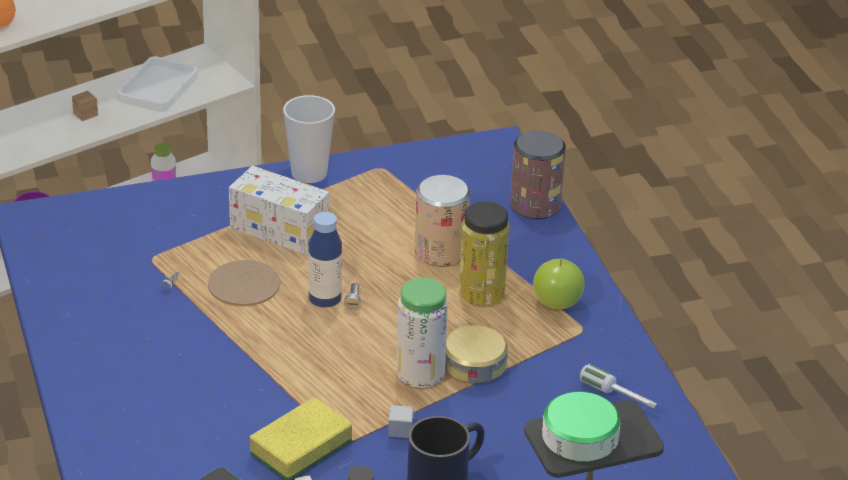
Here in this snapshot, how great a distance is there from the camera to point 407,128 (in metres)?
4.364

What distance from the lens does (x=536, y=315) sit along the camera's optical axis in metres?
2.914

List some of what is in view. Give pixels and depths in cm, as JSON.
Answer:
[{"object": "jar", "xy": [421, 332], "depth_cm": 272.2}, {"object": "screwdriver", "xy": [609, 384], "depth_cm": 277.5}]

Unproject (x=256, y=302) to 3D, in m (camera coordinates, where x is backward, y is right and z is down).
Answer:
(-2.912, -0.227, 0.085)

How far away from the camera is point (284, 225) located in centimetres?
299.7

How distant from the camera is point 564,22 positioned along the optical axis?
15.490ft

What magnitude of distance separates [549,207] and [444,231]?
0.204m

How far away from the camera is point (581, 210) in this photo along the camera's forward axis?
4.152 m

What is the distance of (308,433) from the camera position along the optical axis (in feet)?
8.729

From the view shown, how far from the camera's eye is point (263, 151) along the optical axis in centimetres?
428.2

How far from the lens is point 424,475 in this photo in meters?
2.588

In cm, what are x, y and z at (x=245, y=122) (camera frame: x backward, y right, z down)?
(-407.6, -33.9, -22.3)

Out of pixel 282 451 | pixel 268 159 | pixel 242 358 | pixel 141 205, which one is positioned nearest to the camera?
pixel 282 451

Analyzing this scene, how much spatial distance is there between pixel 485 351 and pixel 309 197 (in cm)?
37.4

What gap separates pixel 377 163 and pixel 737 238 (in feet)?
3.678

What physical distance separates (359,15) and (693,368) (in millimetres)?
1335

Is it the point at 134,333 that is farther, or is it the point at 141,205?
the point at 141,205

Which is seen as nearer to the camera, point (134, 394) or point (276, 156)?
point (134, 394)
